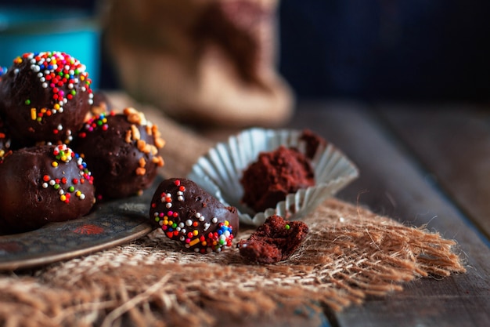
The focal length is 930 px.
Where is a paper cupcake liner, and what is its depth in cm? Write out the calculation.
Location: (246, 153)
Edge pixels: (192, 168), (356, 176)
Span in the image = sqrt((356 - 192)^2 + (176 - 168)^2) = 164 px
Actual span ≈ 6.6 cm
Depth = focal length * actual span / span in the image = 930 * 6.6 / 164 = 37.4 cm
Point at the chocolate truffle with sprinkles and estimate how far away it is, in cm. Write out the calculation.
Location: (120, 152)
Edge pixels: (107, 113), (135, 194)
Span in the image = sqrt((135 - 107)^2 + (194 - 113)^2) = 86 px
Actual span ≈ 3.0 cm
Depth = focal length * actual span / span in the image = 930 * 3.0 / 86 = 32.4 cm
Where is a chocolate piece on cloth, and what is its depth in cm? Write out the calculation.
Location: (273, 241)
Edge pixels: (240, 254), (307, 226)
Span in the image = sqrt((307 - 240)^2 + (254 - 226)^2) = 73 px
Actual span ≈ 2.4 cm
Depth = focal length * actual span / span in the image = 930 * 2.4 / 73 = 30.6 cm
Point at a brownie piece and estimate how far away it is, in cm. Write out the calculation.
Location: (275, 177)
Edge pixels: (242, 198), (308, 158)
Span in the image = sqrt((308 - 242)^2 + (198 - 158)^2) = 77 px
Actual span ≈ 2.9 cm
Depth = focal length * actual span / span in the image = 930 * 2.9 / 77 = 35.0 cm
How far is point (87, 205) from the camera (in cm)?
31.1
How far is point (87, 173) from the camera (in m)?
0.313
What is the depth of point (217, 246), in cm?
30.9
